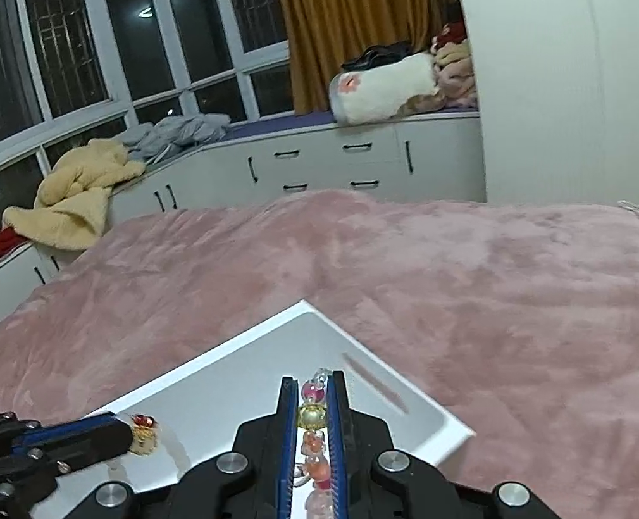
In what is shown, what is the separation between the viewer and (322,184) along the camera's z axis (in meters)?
1.779

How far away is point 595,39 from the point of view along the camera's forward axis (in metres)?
0.756

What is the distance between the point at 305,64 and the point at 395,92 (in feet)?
2.763

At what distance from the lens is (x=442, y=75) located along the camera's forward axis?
1330mm

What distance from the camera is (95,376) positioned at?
0.462m

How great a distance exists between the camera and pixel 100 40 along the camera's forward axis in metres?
1.916

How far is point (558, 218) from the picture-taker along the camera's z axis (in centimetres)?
56.8

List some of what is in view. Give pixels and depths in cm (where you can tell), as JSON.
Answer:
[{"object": "colourful bead bracelet", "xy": [314, 455]}, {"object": "pink bed cover", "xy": [566, 342], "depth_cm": 35.0}, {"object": "tray", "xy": [243, 348], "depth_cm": 30.1}]

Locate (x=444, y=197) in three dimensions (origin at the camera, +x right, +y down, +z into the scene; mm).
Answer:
(517, -263, 1546)

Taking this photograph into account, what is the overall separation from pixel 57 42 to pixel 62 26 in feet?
0.404

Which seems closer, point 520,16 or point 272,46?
point 520,16

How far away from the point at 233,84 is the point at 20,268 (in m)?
1.840

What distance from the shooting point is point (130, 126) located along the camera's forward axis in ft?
7.283

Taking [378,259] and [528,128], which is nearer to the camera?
[378,259]

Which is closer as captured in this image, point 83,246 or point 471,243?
point 471,243

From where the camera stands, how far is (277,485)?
0.070 metres

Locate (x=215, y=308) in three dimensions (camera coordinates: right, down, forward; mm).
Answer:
(-129, 60, 467)

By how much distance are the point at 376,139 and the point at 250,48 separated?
51.37 inches
